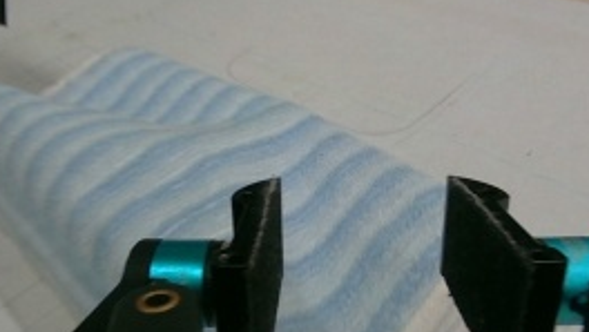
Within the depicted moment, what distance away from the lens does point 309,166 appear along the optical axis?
0.754 ft

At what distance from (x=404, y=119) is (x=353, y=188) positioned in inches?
2.90

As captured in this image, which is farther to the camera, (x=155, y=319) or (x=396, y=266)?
(x=396, y=266)

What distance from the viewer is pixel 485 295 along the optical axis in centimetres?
7.4

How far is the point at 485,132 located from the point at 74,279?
209 mm

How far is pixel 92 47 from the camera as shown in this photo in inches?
15.07

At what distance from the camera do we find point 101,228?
0.670ft

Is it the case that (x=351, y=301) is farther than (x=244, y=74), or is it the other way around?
(x=244, y=74)

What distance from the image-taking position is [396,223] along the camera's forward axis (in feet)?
0.651

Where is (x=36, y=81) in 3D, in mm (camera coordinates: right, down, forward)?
(-179, -59, 349)

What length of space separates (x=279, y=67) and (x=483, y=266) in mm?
268

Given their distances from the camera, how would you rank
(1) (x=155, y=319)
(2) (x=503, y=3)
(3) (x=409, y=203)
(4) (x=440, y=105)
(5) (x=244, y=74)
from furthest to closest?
1. (2) (x=503, y=3)
2. (5) (x=244, y=74)
3. (4) (x=440, y=105)
4. (3) (x=409, y=203)
5. (1) (x=155, y=319)

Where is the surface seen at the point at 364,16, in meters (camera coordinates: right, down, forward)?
(0.054, -0.114, 0.377)

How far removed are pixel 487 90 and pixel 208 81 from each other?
0.543 feet

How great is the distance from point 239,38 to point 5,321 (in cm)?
24.6

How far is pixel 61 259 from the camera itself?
21.2 cm

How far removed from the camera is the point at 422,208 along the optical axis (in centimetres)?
20.3

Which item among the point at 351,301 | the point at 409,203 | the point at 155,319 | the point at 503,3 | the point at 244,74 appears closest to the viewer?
the point at 155,319

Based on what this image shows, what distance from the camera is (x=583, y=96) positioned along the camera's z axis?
0.885 ft

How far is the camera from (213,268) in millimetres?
72

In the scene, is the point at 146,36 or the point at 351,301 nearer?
the point at 351,301

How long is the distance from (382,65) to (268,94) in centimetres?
8.1

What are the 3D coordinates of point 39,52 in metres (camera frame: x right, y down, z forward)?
(-0.195, -0.087, 0.385)
